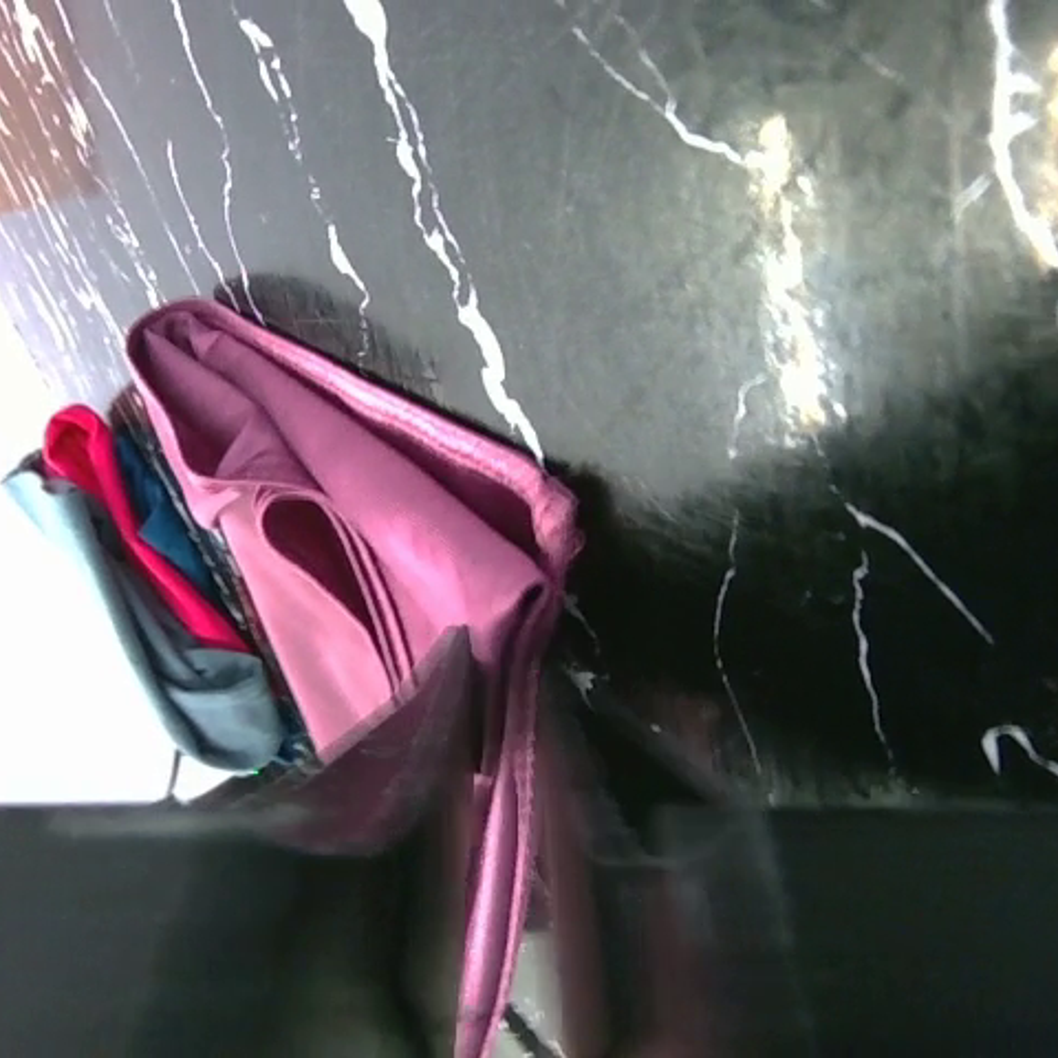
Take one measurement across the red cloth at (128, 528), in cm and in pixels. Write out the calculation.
Real span ≈ 13.8 cm
Edge pixels: (57, 415), (196, 637)
Span in pixels = √((196 − 57)² + (637 − 415)²) = 262 px
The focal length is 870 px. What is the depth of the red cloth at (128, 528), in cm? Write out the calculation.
Distance from the camera = focal length × real span ÷ span in pixels = 870 × 13.8 ÷ 262 = 45.8 cm
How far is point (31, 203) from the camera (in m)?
0.371
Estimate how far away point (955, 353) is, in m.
0.068
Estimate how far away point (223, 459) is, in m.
0.203
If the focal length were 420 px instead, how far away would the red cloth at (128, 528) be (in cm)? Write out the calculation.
Distance from the camera = focal length × real span ÷ span in pixels = 420 × 13.8 ÷ 262 = 22.1 cm
